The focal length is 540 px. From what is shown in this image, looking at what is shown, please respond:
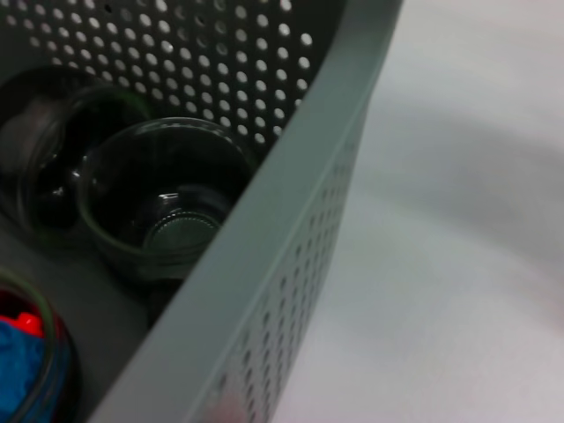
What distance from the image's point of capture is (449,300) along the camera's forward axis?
0.252 metres

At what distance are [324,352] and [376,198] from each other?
9.4cm

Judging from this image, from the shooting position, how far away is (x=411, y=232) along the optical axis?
0.275m

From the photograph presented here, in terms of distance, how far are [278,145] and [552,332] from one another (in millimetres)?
206

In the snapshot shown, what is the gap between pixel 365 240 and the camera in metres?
0.272

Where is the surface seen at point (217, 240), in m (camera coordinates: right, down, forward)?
(-0.009, 0.004, 0.077)

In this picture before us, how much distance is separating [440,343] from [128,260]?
0.454 ft

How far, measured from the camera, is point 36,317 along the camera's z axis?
205 millimetres

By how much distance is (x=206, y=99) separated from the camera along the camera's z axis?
0.263m

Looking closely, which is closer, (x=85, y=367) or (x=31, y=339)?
(x=31, y=339)

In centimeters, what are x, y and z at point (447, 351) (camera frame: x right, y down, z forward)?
(7.5, 5.9, 23.6)

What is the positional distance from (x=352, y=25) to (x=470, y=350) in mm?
179

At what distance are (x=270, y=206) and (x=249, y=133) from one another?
18.6 centimetres

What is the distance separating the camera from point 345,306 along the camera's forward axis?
0.248 m

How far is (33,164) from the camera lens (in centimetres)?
20.4

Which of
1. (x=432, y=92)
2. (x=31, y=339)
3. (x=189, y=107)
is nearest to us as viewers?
(x=31, y=339)

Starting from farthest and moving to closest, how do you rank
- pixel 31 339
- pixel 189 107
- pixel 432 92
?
pixel 432 92 > pixel 189 107 > pixel 31 339

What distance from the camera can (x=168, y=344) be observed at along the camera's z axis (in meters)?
0.067

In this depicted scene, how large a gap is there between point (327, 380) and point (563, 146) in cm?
20.4

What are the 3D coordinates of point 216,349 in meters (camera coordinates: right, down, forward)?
(-0.008, 0.017, 0.068)

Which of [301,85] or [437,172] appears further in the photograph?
[437,172]

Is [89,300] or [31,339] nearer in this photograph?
[31,339]

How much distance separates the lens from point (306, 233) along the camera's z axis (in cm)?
13.6
